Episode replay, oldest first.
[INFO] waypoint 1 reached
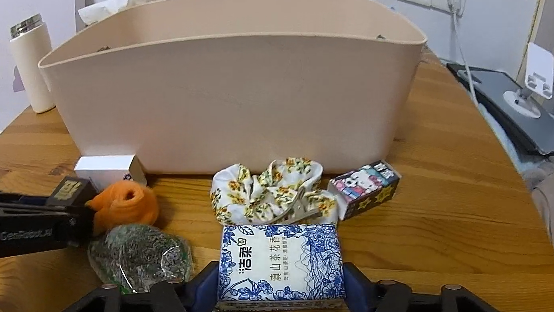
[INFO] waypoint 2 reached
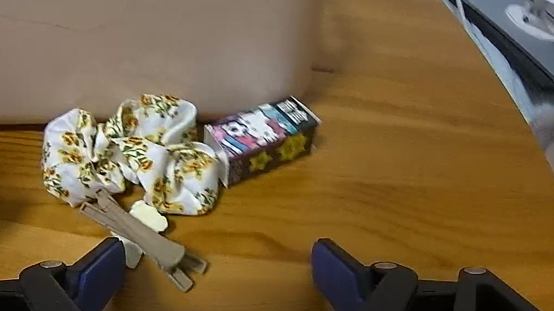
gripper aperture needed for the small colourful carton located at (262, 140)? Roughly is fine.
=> around 0.03 m
